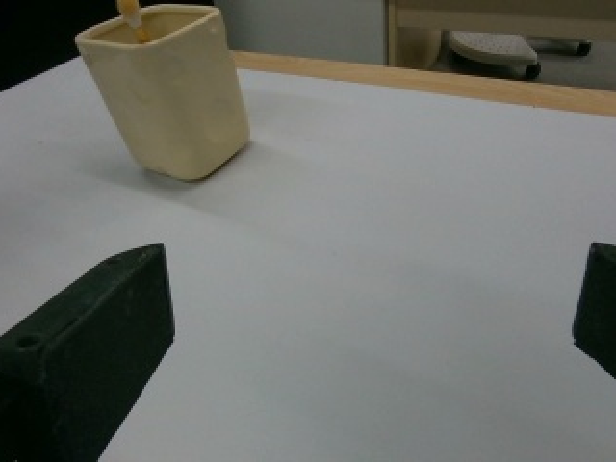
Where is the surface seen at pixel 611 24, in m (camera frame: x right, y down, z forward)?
(0.828, -0.566, 1.083)

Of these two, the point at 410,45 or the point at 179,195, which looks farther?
the point at 410,45

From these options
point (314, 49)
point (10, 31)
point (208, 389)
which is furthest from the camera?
point (314, 49)

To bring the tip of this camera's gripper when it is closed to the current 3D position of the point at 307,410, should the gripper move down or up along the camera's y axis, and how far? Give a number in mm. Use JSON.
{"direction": "down", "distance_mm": 75}

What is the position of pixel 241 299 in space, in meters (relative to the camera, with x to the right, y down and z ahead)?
(-0.038, 0.039, 0.243)

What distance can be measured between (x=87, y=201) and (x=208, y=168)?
10.1cm

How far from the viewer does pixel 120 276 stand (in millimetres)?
76

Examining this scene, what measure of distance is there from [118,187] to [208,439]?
23.3 centimetres

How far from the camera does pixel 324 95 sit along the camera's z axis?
0.425 metres

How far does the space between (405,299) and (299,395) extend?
76 millimetres

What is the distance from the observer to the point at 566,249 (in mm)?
235

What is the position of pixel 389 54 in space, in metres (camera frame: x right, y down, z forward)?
(0.287, -0.615, 1.441)

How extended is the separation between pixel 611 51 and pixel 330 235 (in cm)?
208.6

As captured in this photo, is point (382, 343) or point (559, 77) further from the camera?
point (559, 77)

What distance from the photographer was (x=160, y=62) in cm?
27.0

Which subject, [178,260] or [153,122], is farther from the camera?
[153,122]

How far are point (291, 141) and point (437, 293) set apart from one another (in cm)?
19.8

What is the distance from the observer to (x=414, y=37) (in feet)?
5.137

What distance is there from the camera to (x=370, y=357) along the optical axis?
0.668 ft

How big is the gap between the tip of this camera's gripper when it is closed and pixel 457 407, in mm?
110

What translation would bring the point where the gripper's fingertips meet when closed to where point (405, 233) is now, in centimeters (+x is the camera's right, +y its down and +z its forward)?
(4.6, -0.5, 15.1)

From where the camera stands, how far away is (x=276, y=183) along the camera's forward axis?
32.2 centimetres

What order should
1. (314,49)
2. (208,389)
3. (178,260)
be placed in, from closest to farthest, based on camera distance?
1. (208,389)
2. (178,260)
3. (314,49)

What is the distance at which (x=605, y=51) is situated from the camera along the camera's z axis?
1718 millimetres

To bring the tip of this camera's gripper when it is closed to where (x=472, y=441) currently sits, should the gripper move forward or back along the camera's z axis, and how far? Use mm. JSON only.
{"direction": "forward", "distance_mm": 56}

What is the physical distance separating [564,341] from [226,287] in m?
0.182

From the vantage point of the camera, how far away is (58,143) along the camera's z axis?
0.421m
